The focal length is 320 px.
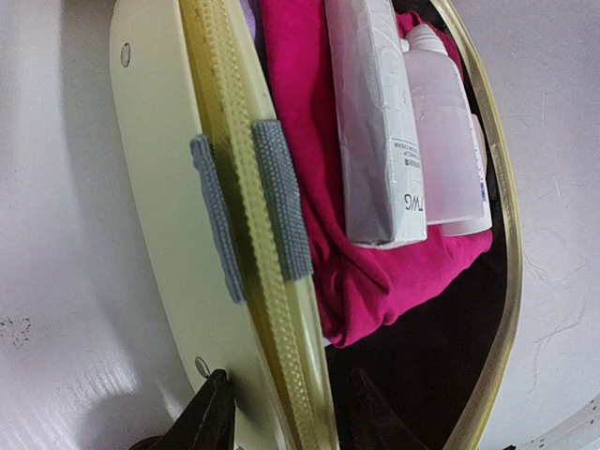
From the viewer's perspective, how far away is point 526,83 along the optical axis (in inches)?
13.02

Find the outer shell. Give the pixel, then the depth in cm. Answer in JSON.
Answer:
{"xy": [159, 188], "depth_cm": 10.3}

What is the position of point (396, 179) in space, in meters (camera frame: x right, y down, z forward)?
(0.042, -0.016, 0.126)

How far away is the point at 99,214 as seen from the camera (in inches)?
5.25

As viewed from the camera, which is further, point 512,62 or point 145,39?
point 512,62

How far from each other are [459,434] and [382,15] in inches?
10.02

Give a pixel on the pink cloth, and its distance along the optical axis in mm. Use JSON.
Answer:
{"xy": [309, 141], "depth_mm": 137}

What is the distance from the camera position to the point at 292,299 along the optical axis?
76 mm

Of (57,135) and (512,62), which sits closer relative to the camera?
(57,135)

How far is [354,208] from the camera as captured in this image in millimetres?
134

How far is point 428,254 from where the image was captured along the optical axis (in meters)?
0.180

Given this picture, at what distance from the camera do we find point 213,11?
7.0 centimetres

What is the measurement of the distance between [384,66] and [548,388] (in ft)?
2.021

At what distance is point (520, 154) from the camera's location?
14.38 inches

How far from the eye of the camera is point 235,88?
0.237 ft

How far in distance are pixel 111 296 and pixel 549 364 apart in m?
0.620

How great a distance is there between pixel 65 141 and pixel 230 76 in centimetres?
10.6

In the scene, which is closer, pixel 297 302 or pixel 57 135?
pixel 297 302

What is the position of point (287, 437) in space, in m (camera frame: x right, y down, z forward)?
(-0.001, 0.063, 0.078)
